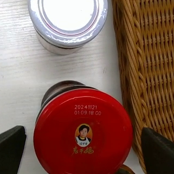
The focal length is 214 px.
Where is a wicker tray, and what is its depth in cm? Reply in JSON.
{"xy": [164, 57], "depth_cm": 27.2}
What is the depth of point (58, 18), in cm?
15.9
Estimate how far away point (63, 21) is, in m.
0.160
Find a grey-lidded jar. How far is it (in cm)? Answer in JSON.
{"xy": [67, 5], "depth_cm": 15.8}
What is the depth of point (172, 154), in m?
0.093
